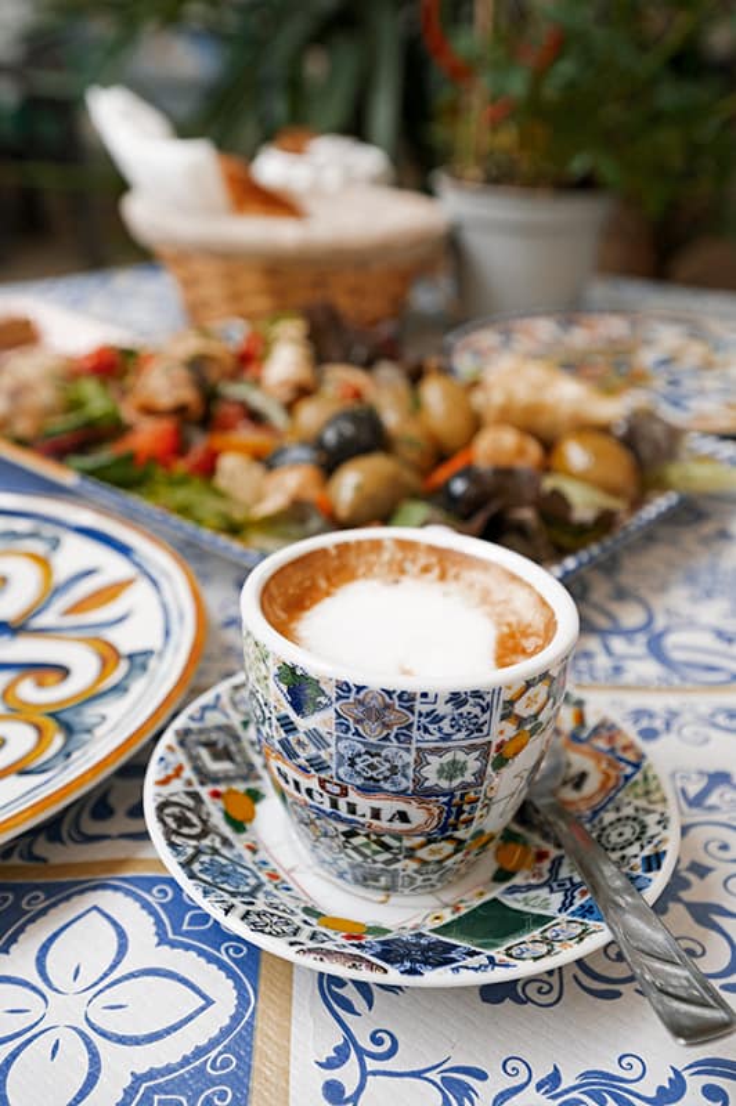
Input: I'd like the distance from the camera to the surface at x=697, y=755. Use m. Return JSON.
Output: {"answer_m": 0.611}
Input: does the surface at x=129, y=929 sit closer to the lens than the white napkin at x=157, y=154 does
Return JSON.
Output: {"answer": true}
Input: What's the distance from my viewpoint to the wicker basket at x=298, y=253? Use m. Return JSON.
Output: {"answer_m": 0.923}
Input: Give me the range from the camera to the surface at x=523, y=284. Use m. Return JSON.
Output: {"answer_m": 1.024}
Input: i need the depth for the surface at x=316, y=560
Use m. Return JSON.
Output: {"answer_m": 0.579}
